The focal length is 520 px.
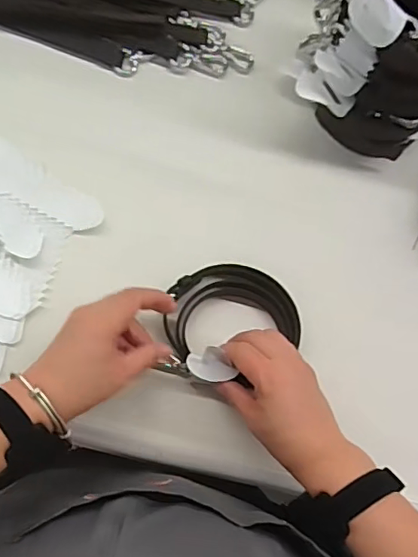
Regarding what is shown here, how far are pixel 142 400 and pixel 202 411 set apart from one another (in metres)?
0.057

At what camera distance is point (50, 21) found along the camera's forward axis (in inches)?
21.35

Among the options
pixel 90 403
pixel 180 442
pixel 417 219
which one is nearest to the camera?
pixel 90 403

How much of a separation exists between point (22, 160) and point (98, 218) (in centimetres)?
8.8

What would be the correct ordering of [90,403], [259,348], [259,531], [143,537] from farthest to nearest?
[259,348], [90,403], [259,531], [143,537]

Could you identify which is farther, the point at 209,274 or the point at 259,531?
the point at 209,274

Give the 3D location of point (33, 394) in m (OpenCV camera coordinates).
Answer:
(-0.127, 0.085, 0.366)

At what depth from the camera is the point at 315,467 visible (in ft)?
1.245

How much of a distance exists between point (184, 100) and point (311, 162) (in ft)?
0.460

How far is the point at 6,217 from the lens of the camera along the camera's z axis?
0.490 m

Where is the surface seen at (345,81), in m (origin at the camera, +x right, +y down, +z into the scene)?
(0.117, -0.163, 0.498)

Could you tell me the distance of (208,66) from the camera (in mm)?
557

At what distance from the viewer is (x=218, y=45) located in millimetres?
562

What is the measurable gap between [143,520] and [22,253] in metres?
0.271

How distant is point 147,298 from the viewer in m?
0.423

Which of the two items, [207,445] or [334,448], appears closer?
[334,448]

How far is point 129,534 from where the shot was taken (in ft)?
1.035

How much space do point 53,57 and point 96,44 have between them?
4.1 centimetres

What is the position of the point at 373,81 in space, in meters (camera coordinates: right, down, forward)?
(0.139, -0.160, 0.492)

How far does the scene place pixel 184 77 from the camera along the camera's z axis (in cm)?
55.2

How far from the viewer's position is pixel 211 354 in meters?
0.453

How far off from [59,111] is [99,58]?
6.5 centimetres

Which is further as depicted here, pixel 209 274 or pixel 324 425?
pixel 209 274
